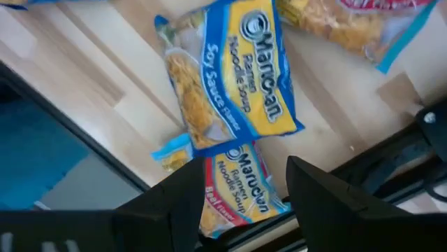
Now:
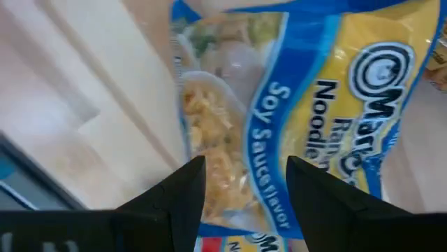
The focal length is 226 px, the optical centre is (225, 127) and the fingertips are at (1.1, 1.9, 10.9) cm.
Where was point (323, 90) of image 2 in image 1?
[232, 42]
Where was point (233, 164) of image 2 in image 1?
[201, 97]
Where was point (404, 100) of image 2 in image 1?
[275, 38]
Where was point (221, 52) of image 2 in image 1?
[180, 35]
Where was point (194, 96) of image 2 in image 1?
[173, 64]
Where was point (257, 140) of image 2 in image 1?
[210, 78]
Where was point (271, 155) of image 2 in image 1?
[219, 87]
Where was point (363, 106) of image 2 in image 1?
[254, 45]
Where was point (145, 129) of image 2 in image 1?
[154, 98]
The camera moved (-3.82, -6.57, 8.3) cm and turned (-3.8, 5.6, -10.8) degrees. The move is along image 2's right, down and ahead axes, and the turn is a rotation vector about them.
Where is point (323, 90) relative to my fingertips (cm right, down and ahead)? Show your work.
Same point in image 1: (232, 42)
Lens distortion: small
Without the rotation = (232, 42) rotated by (3.8, -5.6, 10.8) degrees = (228, 25)
Disparity in x = 228 − 323 = -95 px
Pixels from centre = 228 − 225 = 3 px
Depth = (focal length × move right − pixels from centre × move ahead) ÷ disparity = (226 × (-3.82) − 3 × 8.3) ÷ (-95) = (-863.32 − 24.9) ÷ (-95) = -888.22 ÷ (-95) = 9.3 cm
Right of the camera = (x − centre x) × depth ÷ focal length = (323 − 225) × 9.3 ÷ 226 = 4.0 cm
Down from the camera = (y − centre y) × depth ÷ focal length = (90 − 127) × 9.3 ÷ 226 = -1.5 cm
From the fingertips = (right, down, depth) − fingertips = (4.0, -1.5, 9.3) − (1.1, 1.9, 10.9) = (2.9, -3.4, -1.6) cm
Between the fingers? no
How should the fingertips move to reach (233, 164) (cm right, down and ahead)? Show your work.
Same point in image 1: (201, 97)
Lens distortion: small
Without the rotation = (201, 97) rotated by (3.8, -5.6, 10.8) degrees = (186, 75)
Disparity in y = 75 − 164 = -89 px
Pixels from centre = 75 − 127 = -52 px
Depth = (focal length × move down − pixels from centre × move ahead) ÷ disparity = (226 × (-6.57) − (-52) × 8.3) ÷ (-89) = (-1484.82 − (-431.6)) ÷ (-89) = -1053.22 ÷ (-89) = 11.8 cm
Right of the camera = (x − centre x) × depth ÷ focal length = (233 − 225) × 11.8 ÷ 226 = 0.4 cm
Down from the camera = (y − centre y) × depth ÷ focal length = (164 − 127) × 11.8 ÷ 226 = 1.9 cm
From the fingertips = (right, down, depth) − fingertips = (0.4, 1.9, 11.8) − (1.1, 1.9, 10.9) = (-0.7, 0.0, 0.9) cm
Between the fingers? maybe
